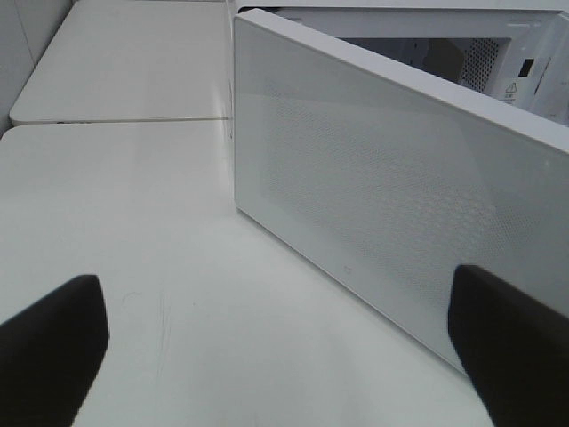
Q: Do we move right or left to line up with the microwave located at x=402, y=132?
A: Right.
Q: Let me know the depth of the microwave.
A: 332 mm.
